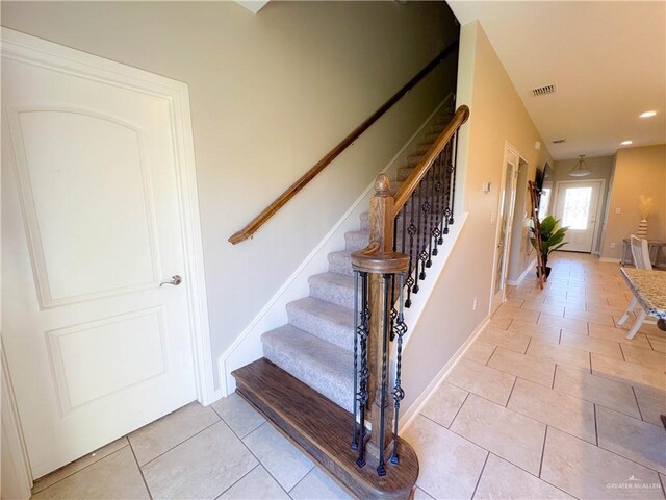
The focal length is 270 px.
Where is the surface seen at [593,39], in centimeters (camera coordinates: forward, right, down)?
(217, 207, -168)

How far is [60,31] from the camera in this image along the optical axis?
118 centimetres

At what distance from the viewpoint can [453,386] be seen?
206cm

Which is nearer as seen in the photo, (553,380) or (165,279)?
(165,279)

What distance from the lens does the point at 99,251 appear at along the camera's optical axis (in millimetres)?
1415

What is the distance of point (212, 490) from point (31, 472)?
0.89 meters

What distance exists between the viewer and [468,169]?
2.13m

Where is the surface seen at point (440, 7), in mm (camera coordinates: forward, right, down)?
(3682, 1457, -3272)

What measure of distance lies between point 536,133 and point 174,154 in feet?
17.6

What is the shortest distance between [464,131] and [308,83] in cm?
128

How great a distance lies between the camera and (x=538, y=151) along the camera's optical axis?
4.86 meters

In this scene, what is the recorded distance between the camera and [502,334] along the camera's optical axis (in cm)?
290

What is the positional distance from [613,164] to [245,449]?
9.49m

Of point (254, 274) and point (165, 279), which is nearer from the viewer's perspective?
point (165, 279)

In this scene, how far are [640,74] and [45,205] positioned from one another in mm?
4774

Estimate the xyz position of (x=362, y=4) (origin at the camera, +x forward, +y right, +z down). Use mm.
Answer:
(2527, 275, -2275)

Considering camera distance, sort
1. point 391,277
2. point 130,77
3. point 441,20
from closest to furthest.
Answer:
point 391,277 < point 130,77 < point 441,20

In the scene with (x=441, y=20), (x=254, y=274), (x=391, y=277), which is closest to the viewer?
(x=391, y=277)

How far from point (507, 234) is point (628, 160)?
5038mm

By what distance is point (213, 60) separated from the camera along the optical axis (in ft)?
5.41

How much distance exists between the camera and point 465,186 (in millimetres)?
2127

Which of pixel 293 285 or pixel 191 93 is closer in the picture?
pixel 191 93

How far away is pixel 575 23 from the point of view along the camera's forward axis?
2.00 m
